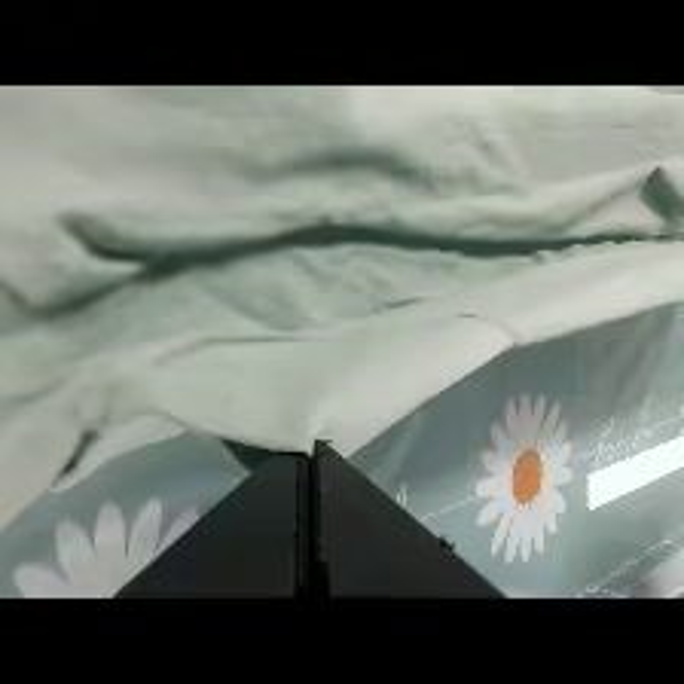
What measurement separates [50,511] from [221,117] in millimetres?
188

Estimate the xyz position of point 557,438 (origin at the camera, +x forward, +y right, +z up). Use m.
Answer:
(0.538, 0.175, -0.062)

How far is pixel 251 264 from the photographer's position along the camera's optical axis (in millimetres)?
354

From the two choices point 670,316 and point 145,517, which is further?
point 670,316

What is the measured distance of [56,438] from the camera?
296 mm

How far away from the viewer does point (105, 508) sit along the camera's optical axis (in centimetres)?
31.1

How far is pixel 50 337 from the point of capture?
0.297 m

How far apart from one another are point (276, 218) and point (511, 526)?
28.1 cm

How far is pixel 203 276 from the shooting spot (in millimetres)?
338

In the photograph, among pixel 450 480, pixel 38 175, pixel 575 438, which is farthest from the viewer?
pixel 575 438

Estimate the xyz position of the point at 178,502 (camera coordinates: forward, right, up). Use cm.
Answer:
(33.5, -6.4, -6.8)

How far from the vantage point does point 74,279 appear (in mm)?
300

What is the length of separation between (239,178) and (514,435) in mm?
270

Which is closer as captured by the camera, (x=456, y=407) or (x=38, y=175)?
(x=38, y=175)

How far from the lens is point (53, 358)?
11.75 inches

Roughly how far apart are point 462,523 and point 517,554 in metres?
0.070

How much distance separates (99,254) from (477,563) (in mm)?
320

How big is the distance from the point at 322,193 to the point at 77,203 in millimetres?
130

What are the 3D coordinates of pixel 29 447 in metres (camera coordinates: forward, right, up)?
(0.289, -0.114, -0.037)

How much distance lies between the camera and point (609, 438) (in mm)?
588

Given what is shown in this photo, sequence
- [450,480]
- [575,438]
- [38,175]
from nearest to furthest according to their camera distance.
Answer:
[38,175] < [450,480] < [575,438]

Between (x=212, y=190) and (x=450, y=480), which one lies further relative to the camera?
(x=450, y=480)

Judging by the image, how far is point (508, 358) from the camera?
0.493m
